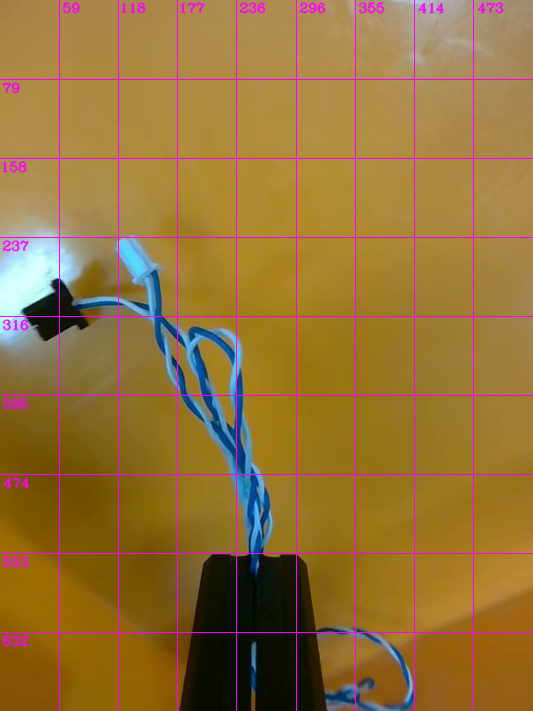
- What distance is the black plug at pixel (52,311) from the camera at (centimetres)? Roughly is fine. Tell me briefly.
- The black plug at pixel (52,311) sits about 10 centimeters away.
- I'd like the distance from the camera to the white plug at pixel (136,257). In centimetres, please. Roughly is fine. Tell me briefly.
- I'd say 9 centimeters.
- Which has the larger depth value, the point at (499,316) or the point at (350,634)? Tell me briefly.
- Probably the point at (350,634).
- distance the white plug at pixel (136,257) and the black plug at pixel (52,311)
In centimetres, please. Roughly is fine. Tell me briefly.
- Around 2 centimeters, point to point.
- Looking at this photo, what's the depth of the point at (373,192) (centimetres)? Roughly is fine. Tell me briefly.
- That's 9 centimeters.
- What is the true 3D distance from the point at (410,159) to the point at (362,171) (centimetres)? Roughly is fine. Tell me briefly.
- Straight line: 1 centimeter.
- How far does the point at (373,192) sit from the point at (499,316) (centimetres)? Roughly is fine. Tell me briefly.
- About 4 centimeters apart.
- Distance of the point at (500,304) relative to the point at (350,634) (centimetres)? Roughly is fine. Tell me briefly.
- Roughly 12 centimeters in a straight line.
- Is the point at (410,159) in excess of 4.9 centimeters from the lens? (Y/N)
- Y.
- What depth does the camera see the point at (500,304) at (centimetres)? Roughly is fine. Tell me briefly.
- The depth is 10 centimeters.
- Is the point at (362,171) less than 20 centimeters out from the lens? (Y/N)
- Y.
